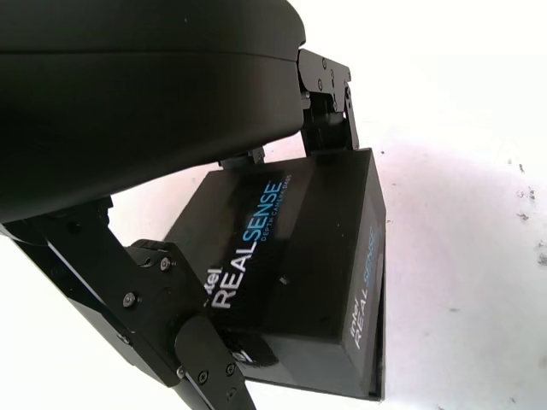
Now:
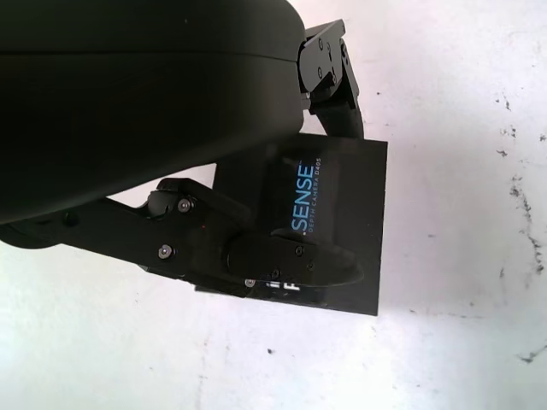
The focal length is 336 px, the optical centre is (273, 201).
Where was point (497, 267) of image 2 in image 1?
[538, 352]
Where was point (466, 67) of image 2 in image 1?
[472, 127]
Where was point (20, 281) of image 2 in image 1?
out of view
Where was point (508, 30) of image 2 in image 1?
[509, 93]
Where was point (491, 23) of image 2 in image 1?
[491, 86]
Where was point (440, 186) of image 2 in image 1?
[458, 252]
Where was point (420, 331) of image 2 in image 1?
out of view
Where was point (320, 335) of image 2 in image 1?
out of view
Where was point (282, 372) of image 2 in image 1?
out of view
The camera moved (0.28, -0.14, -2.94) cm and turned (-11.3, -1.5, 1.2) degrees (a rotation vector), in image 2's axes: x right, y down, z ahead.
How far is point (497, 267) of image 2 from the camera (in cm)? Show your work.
Same point in image 1: (538, 352)
Lens distortion: small
Corrected for the turn = (538, 352) rotated by (11.3, 1.5, -1.2) degrees = (537, 275)
Disparity in x = 537 − 497 = 40 px
Pixels from centre = 537 − 273 = 264 px
Depth = (focal length × move right − pixels from centre × move ahead) / disparity = (336 × 0.28 − 264 × (-2.94)) / 40 = (94.08 − (-776.16)) / 40 = 870.24 / 40 = 21.8 cm
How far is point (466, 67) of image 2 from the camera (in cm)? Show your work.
Same point in image 1: (472, 127)
Lens distortion: small
Corrected for the turn = (472, 127) rotated by (11.3, 1.5, -1.2) degrees = (496, 47)
Disparity in x = 496 − 466 = 30 px
Pixels from centre = 496 − 273 = 223 px
Depth = (focal length × move right − pixels from centre × move ahead) / disparity = (336 × 0.28 − 223 × (-2.94)) / 30 = (94.08 − (-655.62)) / 30 = 749.7 / 30 = 25.0 cm
